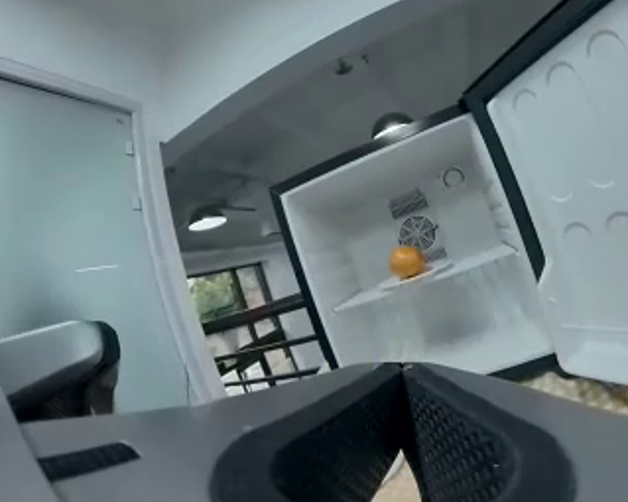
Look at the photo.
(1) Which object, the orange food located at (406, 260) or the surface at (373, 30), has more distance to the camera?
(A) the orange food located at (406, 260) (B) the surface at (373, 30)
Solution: (B) the surface at (373, 30)
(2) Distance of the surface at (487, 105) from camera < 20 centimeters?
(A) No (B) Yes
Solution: (A) No
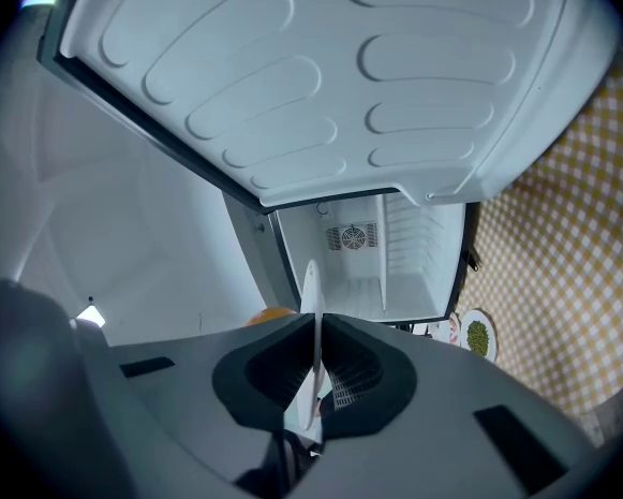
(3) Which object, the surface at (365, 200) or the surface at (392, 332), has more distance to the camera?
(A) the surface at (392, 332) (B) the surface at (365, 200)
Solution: (B) the surface at (365, 200)
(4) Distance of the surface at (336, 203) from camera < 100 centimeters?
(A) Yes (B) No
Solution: (A) Yes
